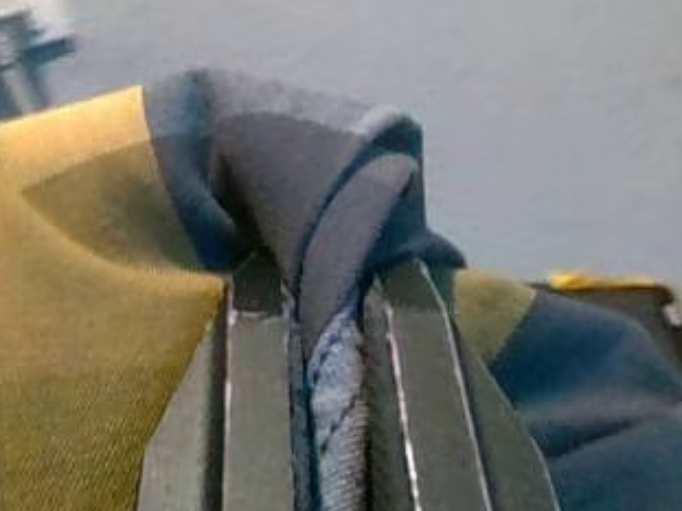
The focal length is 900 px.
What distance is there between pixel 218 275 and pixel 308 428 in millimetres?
25

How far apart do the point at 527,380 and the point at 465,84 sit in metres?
0.468

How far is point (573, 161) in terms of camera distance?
593 mm

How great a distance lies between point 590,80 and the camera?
0.609 meters

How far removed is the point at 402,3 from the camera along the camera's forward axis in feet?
1.869

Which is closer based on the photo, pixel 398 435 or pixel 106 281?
pixel 398 435

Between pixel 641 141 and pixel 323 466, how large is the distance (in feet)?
1.880

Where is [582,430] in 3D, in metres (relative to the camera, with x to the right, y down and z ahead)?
(0.029, 0.021, 0.119)

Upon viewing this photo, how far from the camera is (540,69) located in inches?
23.35

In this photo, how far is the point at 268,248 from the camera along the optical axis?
0.106 metres

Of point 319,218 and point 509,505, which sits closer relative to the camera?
point 509,505

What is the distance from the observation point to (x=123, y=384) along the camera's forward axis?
0.310ft

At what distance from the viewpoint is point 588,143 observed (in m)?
0.599

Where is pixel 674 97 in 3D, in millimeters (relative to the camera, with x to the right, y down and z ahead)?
(222, -108, 633)

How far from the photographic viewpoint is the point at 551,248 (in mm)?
568

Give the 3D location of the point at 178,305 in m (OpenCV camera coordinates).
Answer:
(-0.018, 0.006, 0.099)

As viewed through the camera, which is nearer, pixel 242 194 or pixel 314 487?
pixel 314 487

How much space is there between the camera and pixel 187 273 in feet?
0.347

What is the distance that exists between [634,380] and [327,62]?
43.6 centimetres

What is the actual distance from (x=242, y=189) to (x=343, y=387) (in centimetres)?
3.2

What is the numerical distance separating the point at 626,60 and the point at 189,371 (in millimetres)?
589
